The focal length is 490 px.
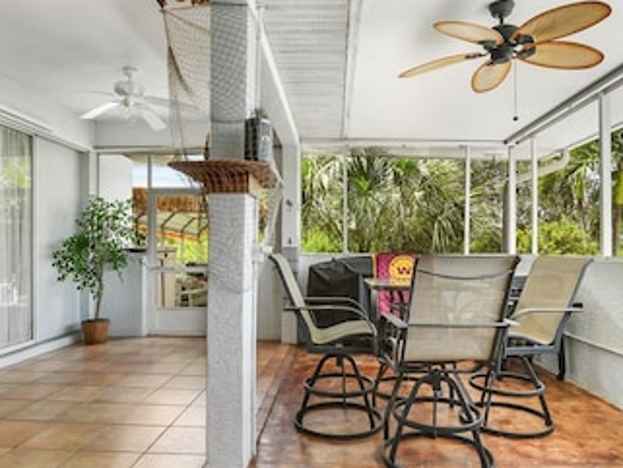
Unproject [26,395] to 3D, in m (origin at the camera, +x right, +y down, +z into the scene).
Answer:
(-2.01, 1.15, 3.47)

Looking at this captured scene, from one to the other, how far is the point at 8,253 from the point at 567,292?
4.68 metres

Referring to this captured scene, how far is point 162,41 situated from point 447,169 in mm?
4183

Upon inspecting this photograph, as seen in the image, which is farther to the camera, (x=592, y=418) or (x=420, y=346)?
(x=592, y=418)

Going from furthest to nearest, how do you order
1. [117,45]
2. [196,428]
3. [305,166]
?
[305,166], [117,45], [196,428]

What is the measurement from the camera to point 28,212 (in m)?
4.91

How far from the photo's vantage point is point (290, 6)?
2.65 meters

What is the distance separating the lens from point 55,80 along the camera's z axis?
4548 mm

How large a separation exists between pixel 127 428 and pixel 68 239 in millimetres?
3113

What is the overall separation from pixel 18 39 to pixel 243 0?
2337 millimetres

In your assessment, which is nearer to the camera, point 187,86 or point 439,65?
point 187,86

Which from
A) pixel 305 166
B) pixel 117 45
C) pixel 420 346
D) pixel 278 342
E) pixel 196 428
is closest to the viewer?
pixel 420 346

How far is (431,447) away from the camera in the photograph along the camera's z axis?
8.31 ft

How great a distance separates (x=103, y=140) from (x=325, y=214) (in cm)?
283

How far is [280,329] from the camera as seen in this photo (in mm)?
5550

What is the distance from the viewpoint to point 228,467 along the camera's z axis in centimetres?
216

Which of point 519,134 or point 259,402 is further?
point 519,134

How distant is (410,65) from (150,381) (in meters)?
3.18

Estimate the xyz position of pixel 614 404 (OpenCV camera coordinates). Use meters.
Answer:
(2.09, 1.18, 3.22)

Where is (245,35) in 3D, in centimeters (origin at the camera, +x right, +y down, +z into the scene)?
(-30, -91, 233)

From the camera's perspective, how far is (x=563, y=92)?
166 inches

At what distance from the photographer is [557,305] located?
3011mm

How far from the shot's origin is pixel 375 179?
6399 millimetres
